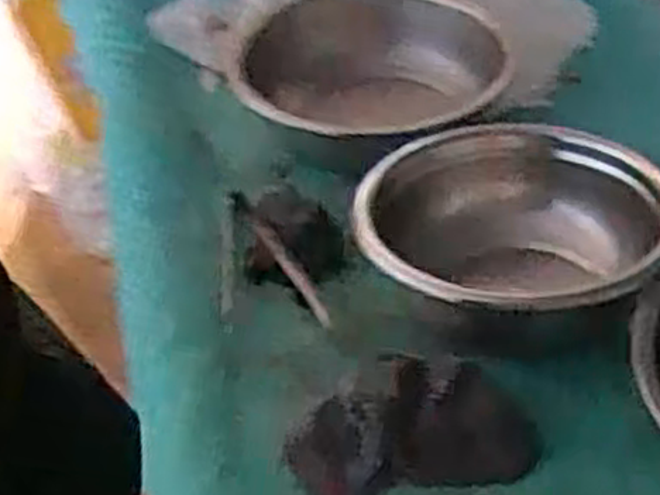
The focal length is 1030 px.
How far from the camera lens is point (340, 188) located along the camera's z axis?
123.9cm

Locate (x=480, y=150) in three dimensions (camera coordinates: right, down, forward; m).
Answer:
(0.171, -0.111, 1.161)

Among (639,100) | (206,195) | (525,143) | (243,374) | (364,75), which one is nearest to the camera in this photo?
(243,374)

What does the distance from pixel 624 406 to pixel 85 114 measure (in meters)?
1.88

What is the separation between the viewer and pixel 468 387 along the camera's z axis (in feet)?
3.06

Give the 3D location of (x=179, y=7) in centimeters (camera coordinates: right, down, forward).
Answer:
(-23.0, -37.7, 167.4)

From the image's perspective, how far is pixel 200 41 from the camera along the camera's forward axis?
5.364ft

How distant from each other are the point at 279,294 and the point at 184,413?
199 mm

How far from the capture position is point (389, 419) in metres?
0.93

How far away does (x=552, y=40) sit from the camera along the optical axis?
152.1cm

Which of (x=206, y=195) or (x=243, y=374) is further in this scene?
(x=206, y=195)

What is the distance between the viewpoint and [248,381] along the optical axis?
101.6 cm

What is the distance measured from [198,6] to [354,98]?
332mm

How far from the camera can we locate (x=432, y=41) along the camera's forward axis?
56.04 inches

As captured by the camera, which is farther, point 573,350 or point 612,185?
point 612,185

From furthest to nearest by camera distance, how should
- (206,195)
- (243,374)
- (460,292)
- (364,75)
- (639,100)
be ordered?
1. (639,100)
2. (364,75)
3. (206,195)
4. (243,374)
5. (460,292)

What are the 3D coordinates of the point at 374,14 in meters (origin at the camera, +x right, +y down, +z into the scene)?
(0.064, -0.328, 1.455)

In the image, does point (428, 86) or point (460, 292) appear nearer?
point (460, 292)

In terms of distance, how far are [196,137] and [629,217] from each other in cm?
62.9

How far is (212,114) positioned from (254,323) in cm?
48.0

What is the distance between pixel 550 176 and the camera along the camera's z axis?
3.757 feet

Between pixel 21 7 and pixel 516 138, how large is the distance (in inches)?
63.72

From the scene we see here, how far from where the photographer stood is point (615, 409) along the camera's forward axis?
877mm
